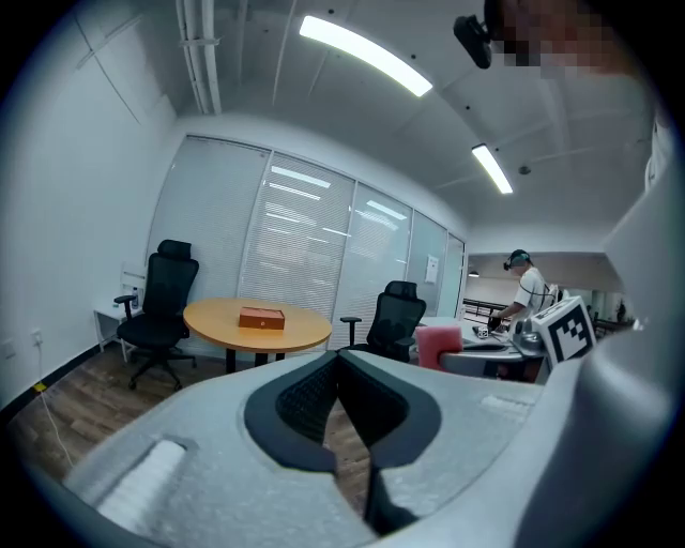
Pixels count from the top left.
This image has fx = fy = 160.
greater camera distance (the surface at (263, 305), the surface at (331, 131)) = the surface at (331, 131)
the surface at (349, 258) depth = 207 centimeters
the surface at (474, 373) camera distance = 14 centimeters
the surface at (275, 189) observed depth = 164 centimeters
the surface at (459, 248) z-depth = 345 centimeters
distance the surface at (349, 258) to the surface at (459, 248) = 315 centimeters
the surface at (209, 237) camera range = 138 centimeters
